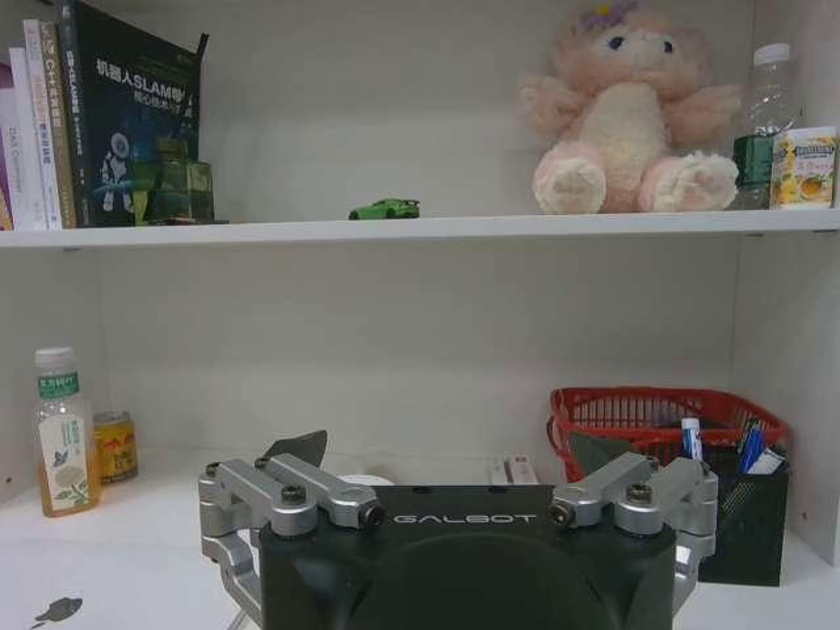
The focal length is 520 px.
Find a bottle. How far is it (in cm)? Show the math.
Pixel: (64, 429)
Edges: (59, 346), (72, 514)
Span in pixels = √((72 - 59)² + (514 - 346)²) = 169 px
True span ≈ 20.8 cm
Depth = focal length · true span / span in pixels = 520 · 20.8 / 169 = 64.0 cm
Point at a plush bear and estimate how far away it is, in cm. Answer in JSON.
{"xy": [629, 112], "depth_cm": 57.1}
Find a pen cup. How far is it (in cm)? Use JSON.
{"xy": [743, 507], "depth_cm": 47.0}
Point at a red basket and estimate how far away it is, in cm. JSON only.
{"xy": [663, 414], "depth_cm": 72.1}
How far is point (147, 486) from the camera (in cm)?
70.8
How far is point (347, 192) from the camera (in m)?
0.753
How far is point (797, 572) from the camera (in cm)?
49.4
